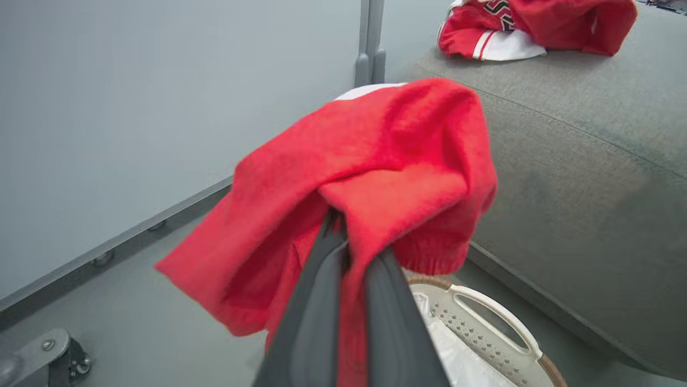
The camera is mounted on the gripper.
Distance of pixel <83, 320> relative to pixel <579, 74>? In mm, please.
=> 830
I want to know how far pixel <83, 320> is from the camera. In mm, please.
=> 415
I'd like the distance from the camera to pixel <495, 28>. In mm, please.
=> 364
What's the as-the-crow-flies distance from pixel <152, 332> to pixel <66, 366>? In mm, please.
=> 109
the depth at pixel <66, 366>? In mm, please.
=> 326
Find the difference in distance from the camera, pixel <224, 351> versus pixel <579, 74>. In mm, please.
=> 85
